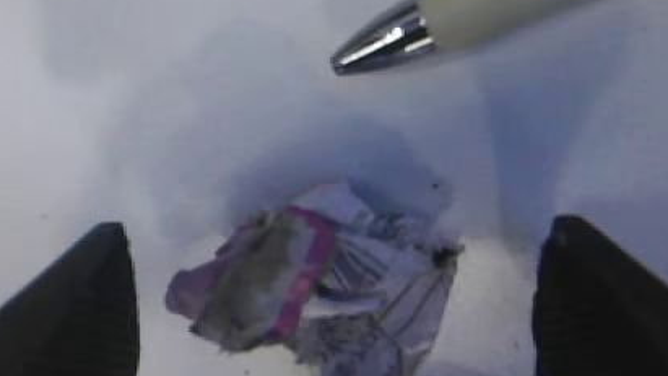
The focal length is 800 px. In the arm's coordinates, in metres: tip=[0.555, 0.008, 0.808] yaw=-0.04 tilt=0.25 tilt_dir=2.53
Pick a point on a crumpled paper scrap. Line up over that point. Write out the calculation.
Crumpled paper scrap: pixel (312, 303)
Going straight down, the gripper lands at: (330, 242)
Offset right in the picture ~ -0.001 m
Offset up in the picture ~ -0.004 m
Picture right, in the arm's axes = (cos(yaw), sin(yaw)) = (cos(-0.04), sin(-0.04)) = (0.999, -0.040)
Picture up, in the arm's axes = (-sin(yaw), cos(yaw)) = (0.040, 0.999)
Move = offset right * picture right + offset up * picture up = -0.001 * (0.999, -0.040) + (-0.004) * (0.040, 0.999) = (-0.001, -0.004) m
New position = tip + move = (0.555, 0.008) + (-0.001, -0.004) = (0.554, 0.004) m
Length of the move = sqrt((-0.001)**2 + (-0.004)**2) = 0.004 m
Lined up to begin with (within 0.02 m)? 0.004 < 0.02, so yes
